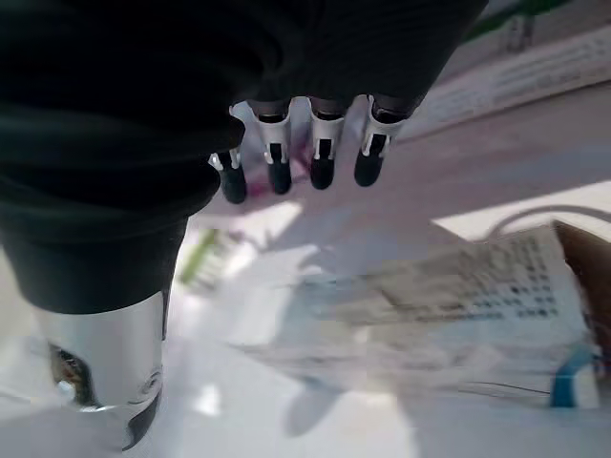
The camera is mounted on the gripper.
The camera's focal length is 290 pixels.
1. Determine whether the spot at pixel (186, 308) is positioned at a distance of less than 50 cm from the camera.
yes
